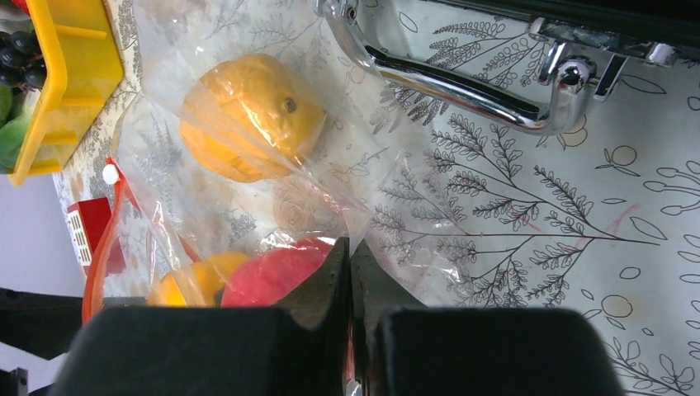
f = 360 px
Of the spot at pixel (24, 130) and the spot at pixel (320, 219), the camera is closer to the spot at pixel (320, 219).
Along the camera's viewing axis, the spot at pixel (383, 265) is 0.194 m out.
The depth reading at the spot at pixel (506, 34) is 0.134 m.
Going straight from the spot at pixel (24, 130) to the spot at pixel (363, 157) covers 0.459 m.
